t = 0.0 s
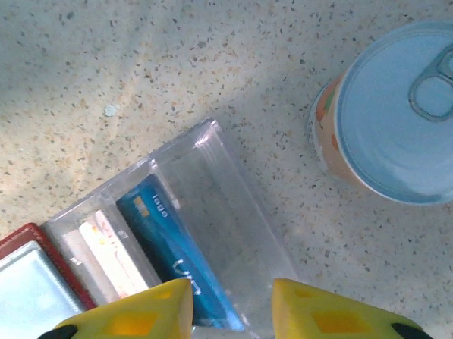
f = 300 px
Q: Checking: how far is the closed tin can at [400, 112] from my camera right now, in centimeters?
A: ~12.5cm
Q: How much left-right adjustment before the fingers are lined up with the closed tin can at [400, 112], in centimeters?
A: right by 7.2cm
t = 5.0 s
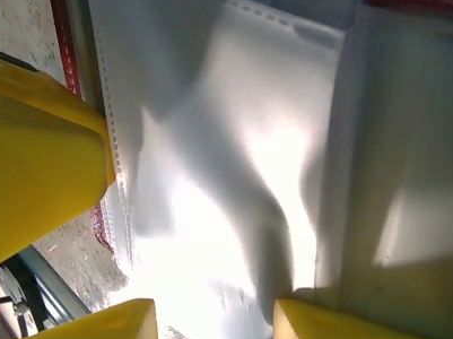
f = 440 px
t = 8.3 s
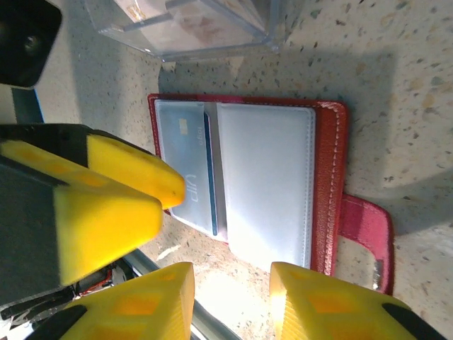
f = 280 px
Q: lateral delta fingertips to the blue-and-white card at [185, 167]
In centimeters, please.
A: left by 3.2cm
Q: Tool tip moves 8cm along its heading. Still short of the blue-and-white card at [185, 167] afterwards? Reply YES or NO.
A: YES
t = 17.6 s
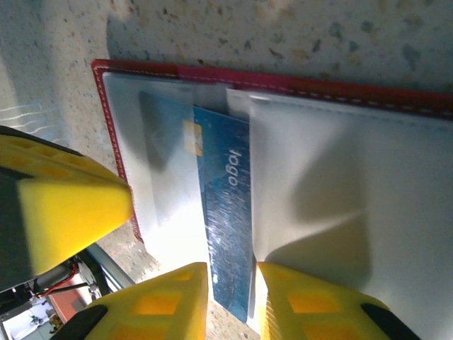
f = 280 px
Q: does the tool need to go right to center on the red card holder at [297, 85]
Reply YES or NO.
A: YES
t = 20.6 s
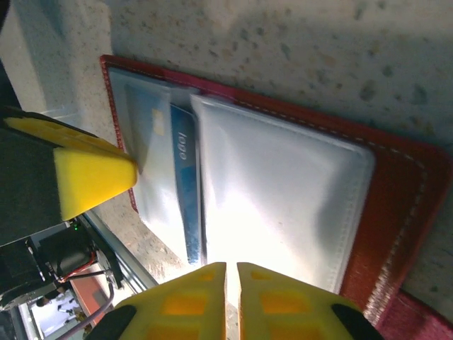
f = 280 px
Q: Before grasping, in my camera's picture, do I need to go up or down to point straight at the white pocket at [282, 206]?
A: up
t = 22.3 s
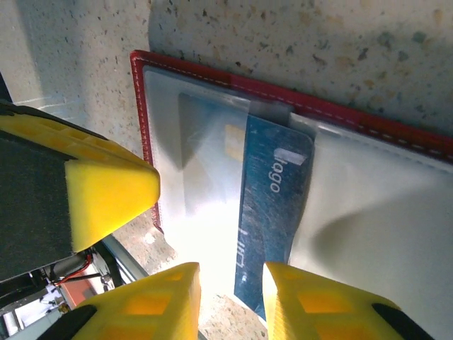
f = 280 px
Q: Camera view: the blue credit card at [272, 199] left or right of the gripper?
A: right
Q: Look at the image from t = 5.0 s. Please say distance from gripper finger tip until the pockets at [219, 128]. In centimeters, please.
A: ~4.2cm
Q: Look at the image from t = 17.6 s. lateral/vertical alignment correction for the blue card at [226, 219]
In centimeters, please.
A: left by 0.2cm and up by 1.6cm
